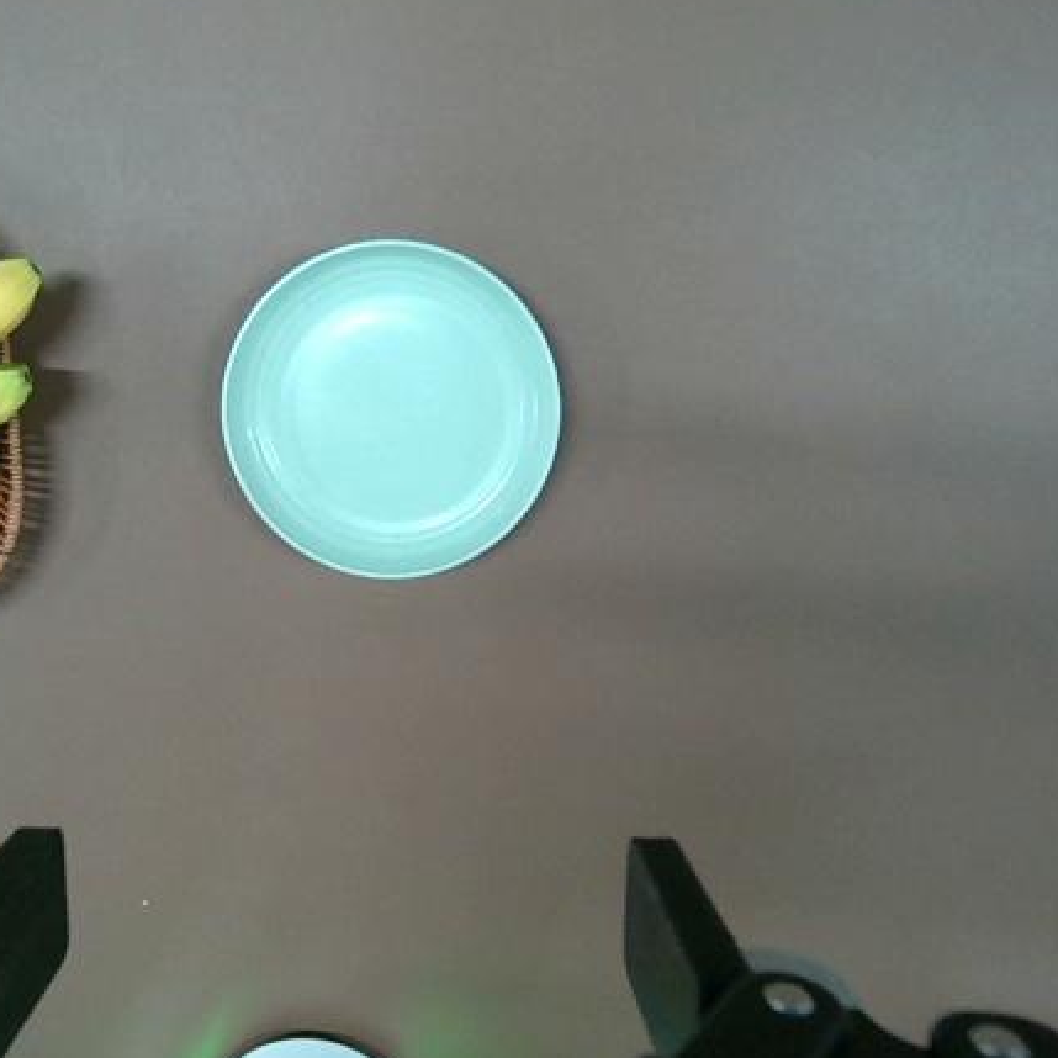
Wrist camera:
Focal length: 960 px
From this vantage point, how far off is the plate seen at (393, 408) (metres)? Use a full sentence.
Seen from the camera, the plate seen at (393, 408) lies at a depth of 0.579 metres.
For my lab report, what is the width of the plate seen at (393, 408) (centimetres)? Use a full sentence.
Width-wise, the plate seen at (393, 408) comes in at 19.9 centimetres.
